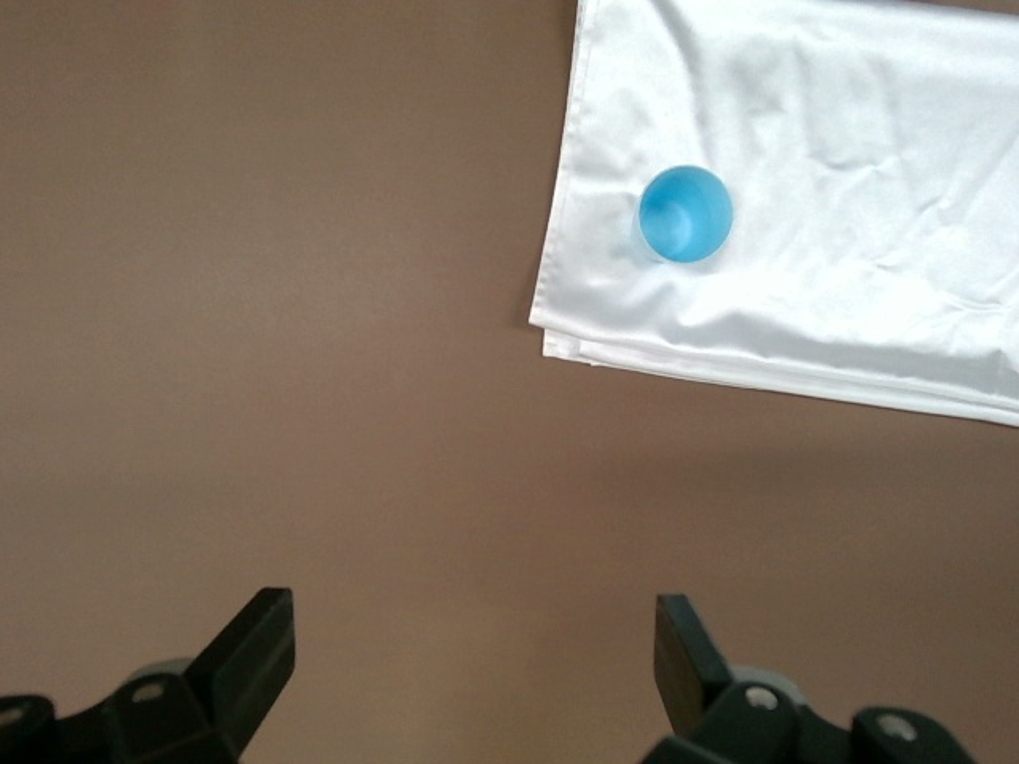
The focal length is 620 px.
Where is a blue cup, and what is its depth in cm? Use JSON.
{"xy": [685, 214], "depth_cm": 48.3}
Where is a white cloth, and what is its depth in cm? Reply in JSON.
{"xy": [854, 123], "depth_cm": 55.0}
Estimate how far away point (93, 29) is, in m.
0.553
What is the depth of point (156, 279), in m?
0.576
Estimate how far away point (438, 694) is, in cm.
61.7
